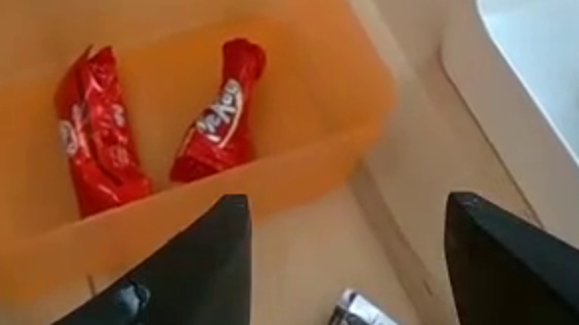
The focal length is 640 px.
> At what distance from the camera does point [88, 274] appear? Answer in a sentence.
From the viewpoint of this photo, point [88, 274] is 0.268 m away.
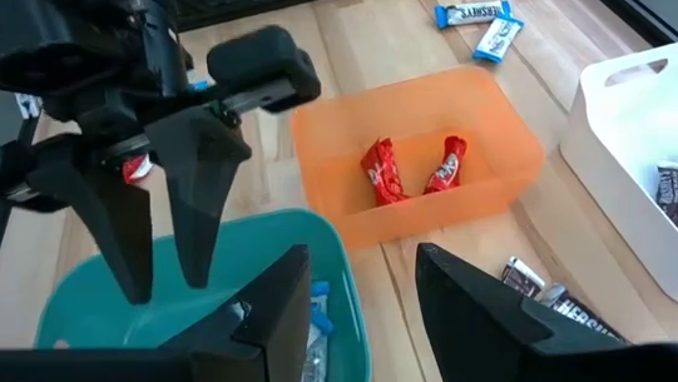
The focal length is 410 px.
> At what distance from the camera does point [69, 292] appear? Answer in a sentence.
From the viewpoint of this photo, point [69, 292] is 0.278 m away.
